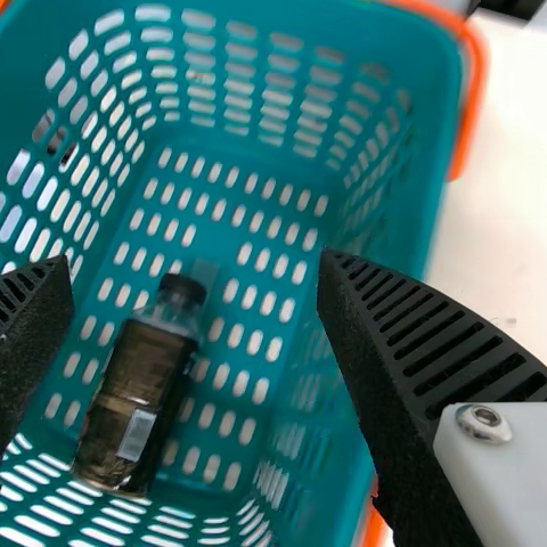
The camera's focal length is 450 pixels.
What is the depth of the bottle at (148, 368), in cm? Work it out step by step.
True size ≈ 16.4 cm
Edges: (103, 489), (183, 276)
Size in the image = √((183 - 103)² + (489 - 276)²) = 228 px
Depth = focal length × true size / size in the image = 450 × 16.4 / 228 = 32.4 cm
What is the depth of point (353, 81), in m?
0.315
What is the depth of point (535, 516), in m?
0.057
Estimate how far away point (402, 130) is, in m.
0.292
